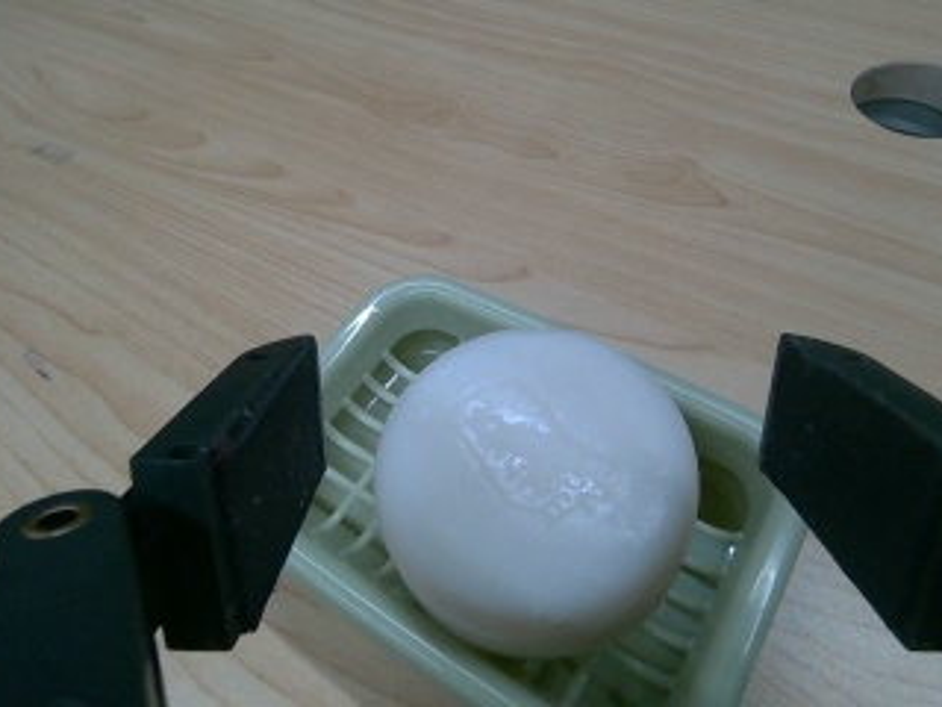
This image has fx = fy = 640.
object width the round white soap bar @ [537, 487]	6.3 centimetres
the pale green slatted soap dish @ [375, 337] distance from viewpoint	17.5 centimetres
